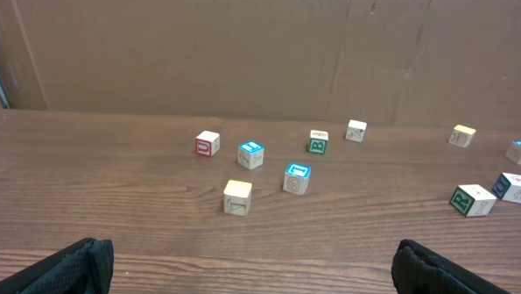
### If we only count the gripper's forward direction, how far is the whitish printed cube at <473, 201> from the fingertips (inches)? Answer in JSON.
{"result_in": 8.8}

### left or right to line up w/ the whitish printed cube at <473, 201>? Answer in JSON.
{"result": "right"}

